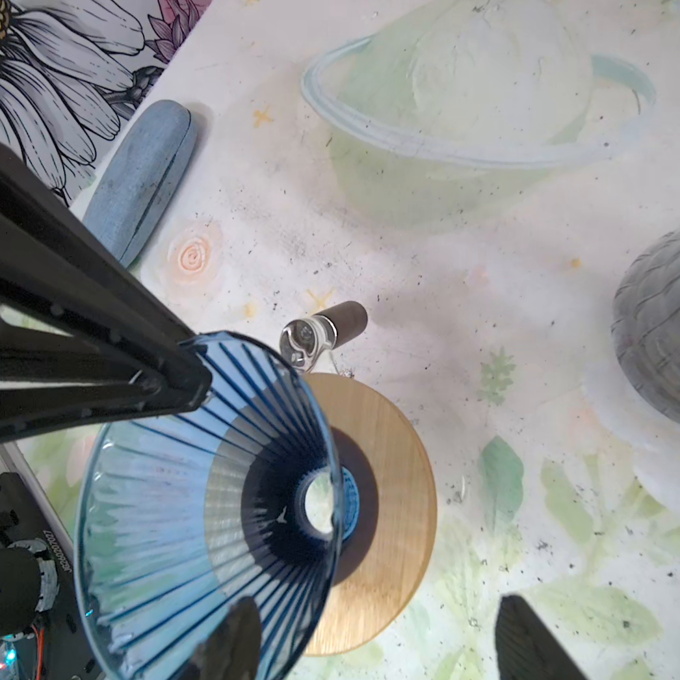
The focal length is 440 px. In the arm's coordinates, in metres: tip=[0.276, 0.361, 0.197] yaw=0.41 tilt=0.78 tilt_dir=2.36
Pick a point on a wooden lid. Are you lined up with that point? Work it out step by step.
Wooden lid: pixel (384, 560)
Spot straight below the gripper: (480, 533)
Gap right in the picture: about -0.019 m
Gap up in the picture: about 0.002 m
Picture right, in the arm's axes = (cos(yaw), sin(yaw)) = (cos(0.41), sin(0.41)) = (0.917, 0.399)
Picture up, in the arm's axes = (-sin(yaw), cos(yaw)) = (-0.399, 0.917)
Move = gap right * picture right + gap up * picture up = -0.019 * (0.917, 0.399) + 0.002 * (-0.399, 0.917) = (-0.018, -0.006) m
New position = tip + move = (0.276, 0.361) + (-0.018, -0.006) = (0.258, 0.355) m
Length of the move = sqrt((-0.018)^2 + (-0.006)^2) = 0.019 m
Lined up (within 0.02 m)? 0.019 < 0.02, so yes
